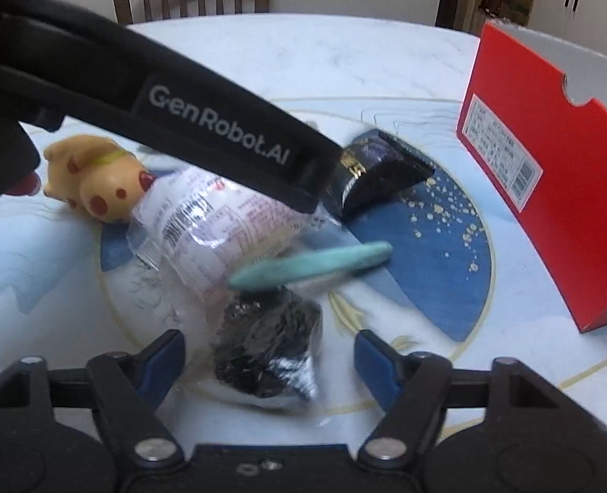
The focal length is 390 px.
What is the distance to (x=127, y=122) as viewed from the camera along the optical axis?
0.07m

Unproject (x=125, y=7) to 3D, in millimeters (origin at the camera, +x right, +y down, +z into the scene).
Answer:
(-464, -644, 820)

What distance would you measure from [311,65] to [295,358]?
35.4cm

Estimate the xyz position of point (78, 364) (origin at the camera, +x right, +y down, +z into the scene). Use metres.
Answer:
(-0.106, 0.057, 0.158)

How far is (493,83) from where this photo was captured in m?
0.25

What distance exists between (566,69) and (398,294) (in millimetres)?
284

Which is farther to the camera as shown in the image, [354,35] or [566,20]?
[566,20]

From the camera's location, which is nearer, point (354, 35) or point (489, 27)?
point (489, 27)

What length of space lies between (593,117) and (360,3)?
3.830 feet

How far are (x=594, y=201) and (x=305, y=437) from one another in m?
0.20

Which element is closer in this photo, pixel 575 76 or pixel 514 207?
pixel 514 207

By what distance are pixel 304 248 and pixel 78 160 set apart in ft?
0.45

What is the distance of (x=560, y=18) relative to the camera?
164.5 cm

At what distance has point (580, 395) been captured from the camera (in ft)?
0.53

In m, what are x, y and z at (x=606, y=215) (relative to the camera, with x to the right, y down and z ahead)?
(0.168, -0.017, 0.166)

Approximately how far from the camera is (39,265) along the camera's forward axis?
19.3 cm

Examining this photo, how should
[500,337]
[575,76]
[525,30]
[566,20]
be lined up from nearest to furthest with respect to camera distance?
[500,337], [525,30], [575,76], [566,20]

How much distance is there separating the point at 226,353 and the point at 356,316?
82mm

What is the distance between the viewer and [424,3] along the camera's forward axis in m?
1.11

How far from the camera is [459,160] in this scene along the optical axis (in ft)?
0.96

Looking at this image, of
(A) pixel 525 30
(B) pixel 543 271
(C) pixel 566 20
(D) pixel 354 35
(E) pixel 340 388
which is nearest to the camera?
(E) pixel 340 388

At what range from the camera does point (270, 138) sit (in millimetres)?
82

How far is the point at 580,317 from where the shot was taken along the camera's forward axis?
0.19 m
